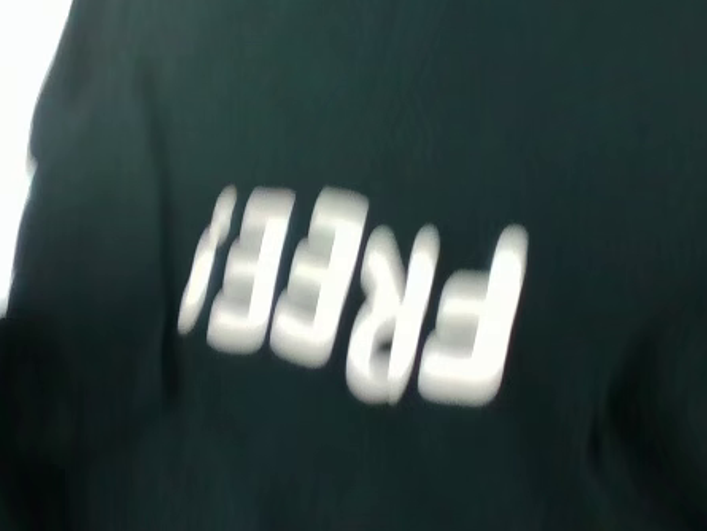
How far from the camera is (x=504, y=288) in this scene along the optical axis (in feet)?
1.015

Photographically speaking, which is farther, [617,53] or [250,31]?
[250,31]

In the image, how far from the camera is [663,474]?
0.872 feet

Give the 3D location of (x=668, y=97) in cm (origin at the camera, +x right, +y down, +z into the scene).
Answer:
(9.4, -5.0, 28.7)

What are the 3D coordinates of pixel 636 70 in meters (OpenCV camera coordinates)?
(0.087, -0.060, 0.295)

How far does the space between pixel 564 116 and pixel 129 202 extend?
22.0 cm

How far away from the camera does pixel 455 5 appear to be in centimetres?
34.5

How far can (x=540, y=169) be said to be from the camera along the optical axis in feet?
1.014

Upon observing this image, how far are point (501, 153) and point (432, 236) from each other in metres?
0.037

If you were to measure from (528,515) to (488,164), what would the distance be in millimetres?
114

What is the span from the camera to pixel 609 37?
0.303 m

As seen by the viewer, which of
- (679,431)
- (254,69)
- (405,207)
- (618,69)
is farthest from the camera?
(254,69)

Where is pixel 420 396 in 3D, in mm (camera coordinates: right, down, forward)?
(22, 44, 321)

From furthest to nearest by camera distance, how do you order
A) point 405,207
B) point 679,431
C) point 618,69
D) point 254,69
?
point 254,69, point 405,207, point 618,69, point 679,431

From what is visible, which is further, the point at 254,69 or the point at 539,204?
the point at 254,69

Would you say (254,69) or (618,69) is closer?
(618,69)

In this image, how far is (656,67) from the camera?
291 millimetres

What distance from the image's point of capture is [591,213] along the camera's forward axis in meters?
0.294

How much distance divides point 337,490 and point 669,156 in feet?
0.517

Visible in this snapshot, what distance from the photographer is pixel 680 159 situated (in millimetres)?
281

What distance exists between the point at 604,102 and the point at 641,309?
6.7 centimetres

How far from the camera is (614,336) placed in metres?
0.281

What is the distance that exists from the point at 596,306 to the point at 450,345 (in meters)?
0.053
